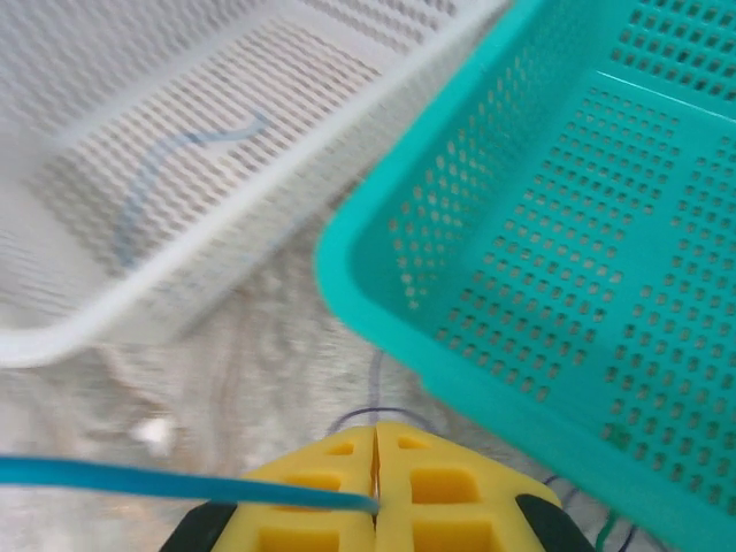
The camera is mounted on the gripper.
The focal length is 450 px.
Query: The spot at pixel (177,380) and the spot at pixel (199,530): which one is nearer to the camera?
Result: The spot at pixel (199,530).
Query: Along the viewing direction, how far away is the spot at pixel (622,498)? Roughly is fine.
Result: About 5 inches.
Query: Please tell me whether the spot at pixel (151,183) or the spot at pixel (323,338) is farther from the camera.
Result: The spot at pixel (151,183).
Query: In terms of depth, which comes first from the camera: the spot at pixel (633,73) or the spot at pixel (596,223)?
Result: The spot at pixel (596,223).
